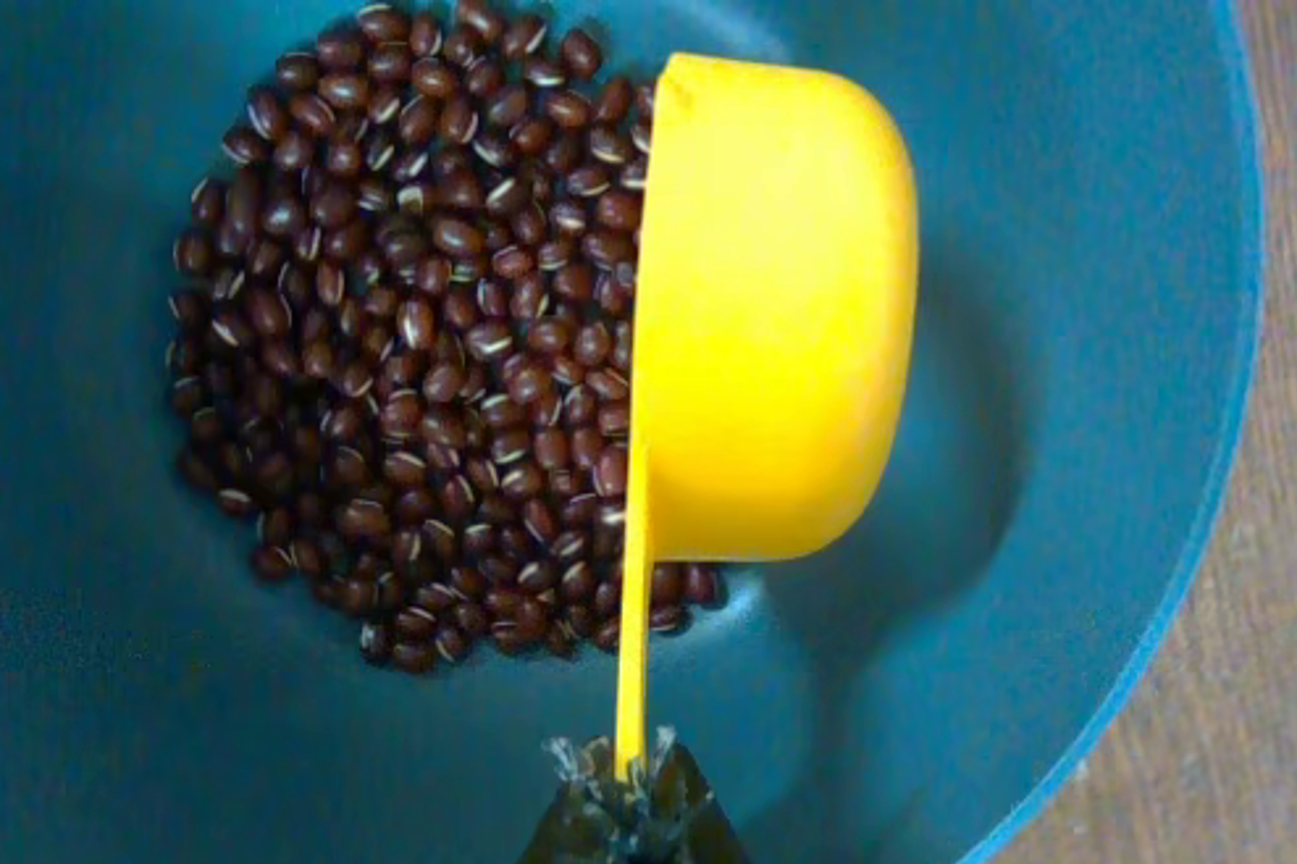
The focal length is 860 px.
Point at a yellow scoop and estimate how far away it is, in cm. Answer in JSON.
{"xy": [778, 214], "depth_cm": 9.7}
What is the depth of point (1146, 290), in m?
0.098
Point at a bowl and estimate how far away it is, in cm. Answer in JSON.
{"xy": [114, 734], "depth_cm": 11.7}
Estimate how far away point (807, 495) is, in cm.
10.4
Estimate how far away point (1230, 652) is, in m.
0.211
